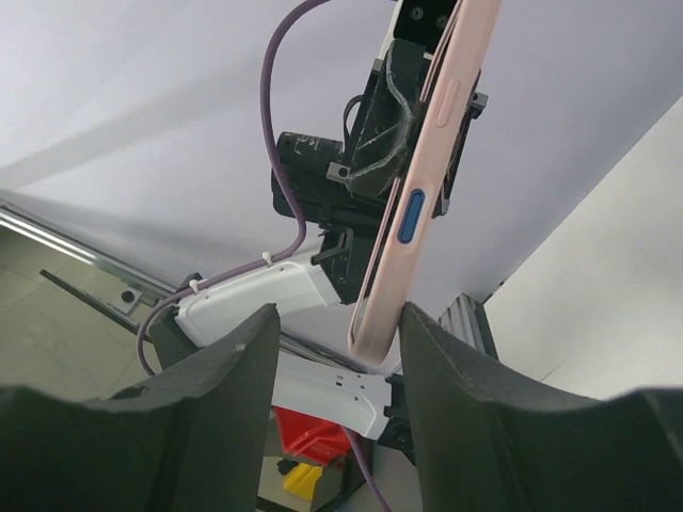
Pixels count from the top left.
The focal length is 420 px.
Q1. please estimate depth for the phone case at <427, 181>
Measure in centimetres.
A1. From the lens, the phone case at <427, 181> is about 13.8 centimetres away.

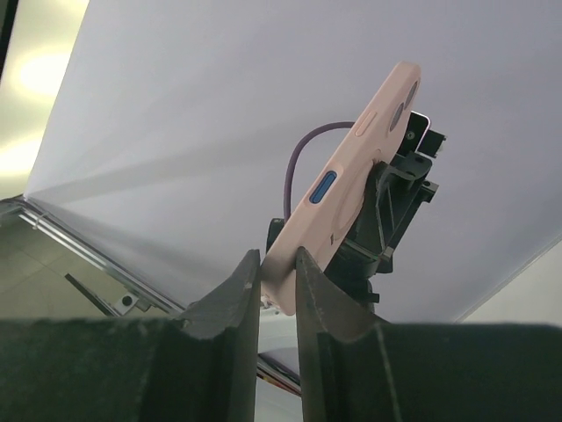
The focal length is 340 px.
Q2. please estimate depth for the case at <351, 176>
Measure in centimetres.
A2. From the lens, the case at <351, 176> is about 15.8 centimetres away.

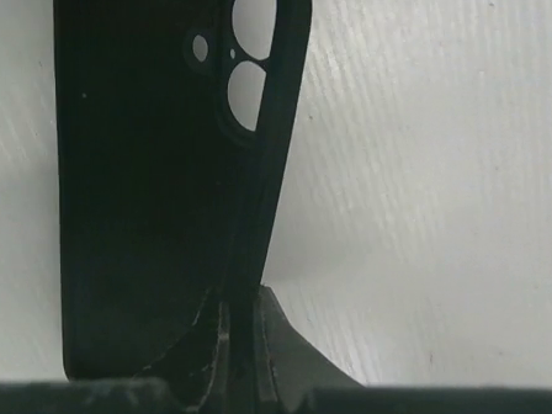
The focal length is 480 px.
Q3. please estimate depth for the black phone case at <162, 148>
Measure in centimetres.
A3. From the lens, the black phone case at <162, 148> is about 14.9 centimetres away.

